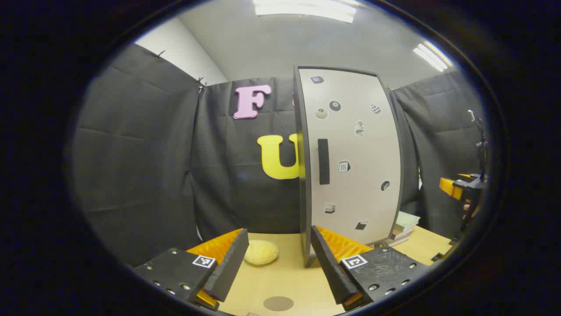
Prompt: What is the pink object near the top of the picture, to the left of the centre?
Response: It is a large decorative letter F.

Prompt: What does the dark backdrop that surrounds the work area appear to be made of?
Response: Black fabric

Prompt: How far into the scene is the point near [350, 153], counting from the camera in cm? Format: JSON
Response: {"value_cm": 42.7}

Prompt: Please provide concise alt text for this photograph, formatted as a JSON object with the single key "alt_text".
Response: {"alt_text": "Fisheye view of a two-jawed gripper above a light-coloured surface, facing a pale upright panel with stickers and dark fabric with large letters on it."}

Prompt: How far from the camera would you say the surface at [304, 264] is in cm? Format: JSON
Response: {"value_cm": 49.2}

